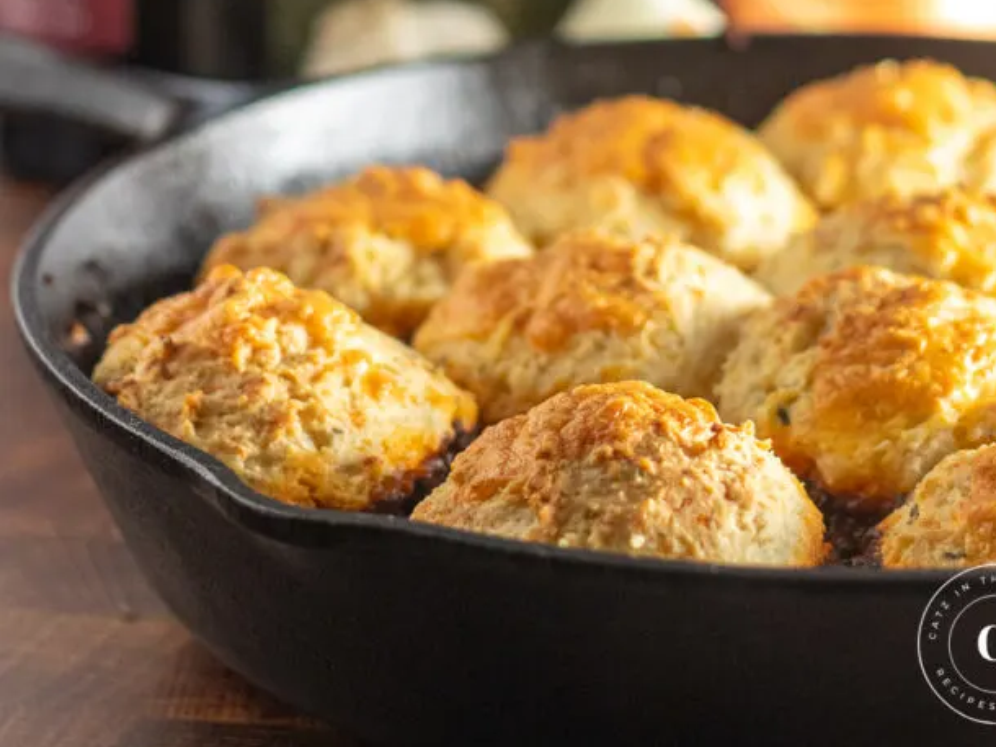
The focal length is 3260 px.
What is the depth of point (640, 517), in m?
0.478
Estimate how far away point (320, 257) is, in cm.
57.9
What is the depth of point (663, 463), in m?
0.485
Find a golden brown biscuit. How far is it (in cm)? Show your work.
Location: (629, 481)
Endpoints: (456, 465), (813, 504)
Apparent size = sqrt((813 - 456)^2 + (504 - 465)^2) = 359 px
True size: about 5.4 cm
Depth = focal length * true size / apparent size = 3260 * 5.4 / 359 = 49.0 cm
